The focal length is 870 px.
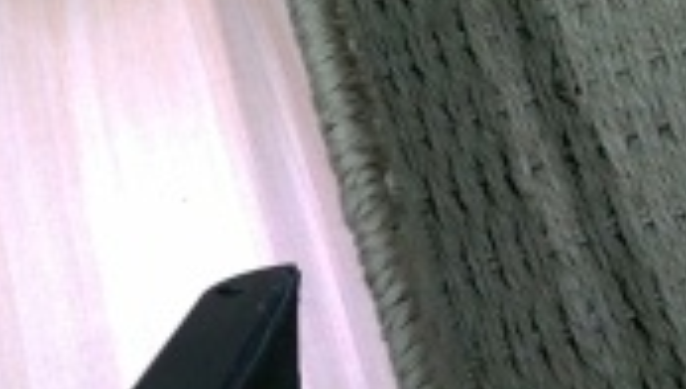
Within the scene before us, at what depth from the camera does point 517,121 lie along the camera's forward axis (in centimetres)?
25.9

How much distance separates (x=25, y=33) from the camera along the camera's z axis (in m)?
0.323

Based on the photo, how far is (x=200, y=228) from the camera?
0.280 m

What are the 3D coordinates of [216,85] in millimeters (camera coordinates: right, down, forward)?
(-41, -36, 295)

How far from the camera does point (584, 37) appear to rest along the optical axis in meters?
0.262

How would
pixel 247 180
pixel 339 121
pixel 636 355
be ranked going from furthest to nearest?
pixel 247 180, pixel 636 355, pixel 339 121

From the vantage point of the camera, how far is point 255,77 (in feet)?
0.959

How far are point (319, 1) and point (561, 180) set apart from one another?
12.3 centimetres

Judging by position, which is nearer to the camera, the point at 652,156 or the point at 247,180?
the point at 652,156

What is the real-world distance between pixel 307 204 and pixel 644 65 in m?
0.111

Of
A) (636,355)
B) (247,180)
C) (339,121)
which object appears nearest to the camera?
(339,121)

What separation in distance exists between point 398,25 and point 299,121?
1.73 inches

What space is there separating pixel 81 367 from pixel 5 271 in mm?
44

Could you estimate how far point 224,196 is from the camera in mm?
281

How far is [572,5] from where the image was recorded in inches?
10.47

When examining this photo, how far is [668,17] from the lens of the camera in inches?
10.12

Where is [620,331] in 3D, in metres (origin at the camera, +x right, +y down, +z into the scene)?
(0.077, 0.038, 0.232)

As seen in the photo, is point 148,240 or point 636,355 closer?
point 636,355

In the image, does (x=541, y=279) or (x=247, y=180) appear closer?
(x=541, y=279)

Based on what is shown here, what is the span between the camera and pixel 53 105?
31.0 centimetres

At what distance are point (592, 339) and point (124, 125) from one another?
0.554 ft

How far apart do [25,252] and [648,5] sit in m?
0.214

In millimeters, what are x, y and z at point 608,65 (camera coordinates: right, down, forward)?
(80, -39, 257)
